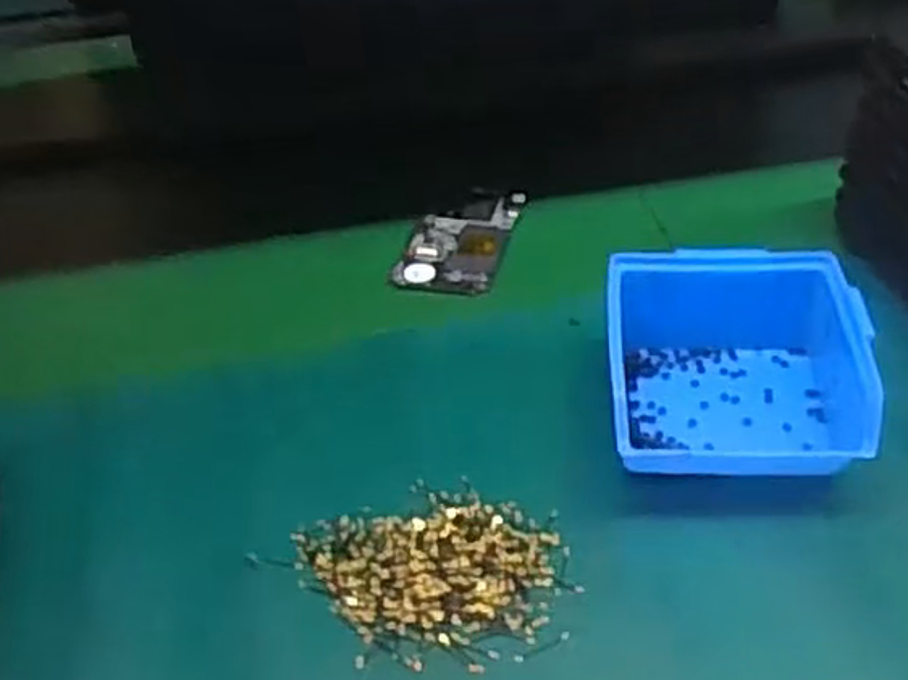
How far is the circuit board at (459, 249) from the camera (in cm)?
73.1
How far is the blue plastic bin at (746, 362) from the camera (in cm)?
56.4
